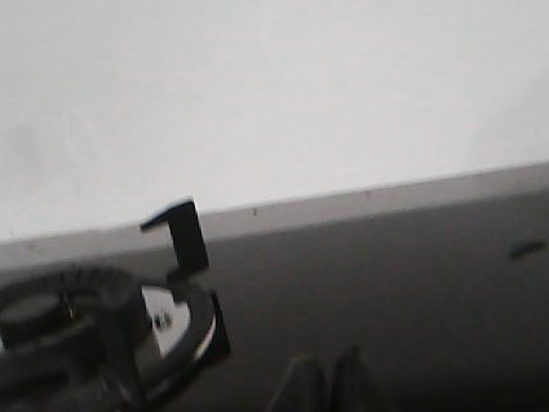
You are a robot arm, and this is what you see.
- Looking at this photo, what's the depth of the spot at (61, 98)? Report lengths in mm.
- approx. 594 mm
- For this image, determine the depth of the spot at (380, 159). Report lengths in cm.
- approx. 57.8 cm
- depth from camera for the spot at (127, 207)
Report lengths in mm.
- approx. 624 mm
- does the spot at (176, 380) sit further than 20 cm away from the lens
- yep
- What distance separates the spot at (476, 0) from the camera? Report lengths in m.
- approx. 0.528 m
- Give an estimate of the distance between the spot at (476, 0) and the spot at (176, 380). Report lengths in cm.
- approx. 39.7 cm
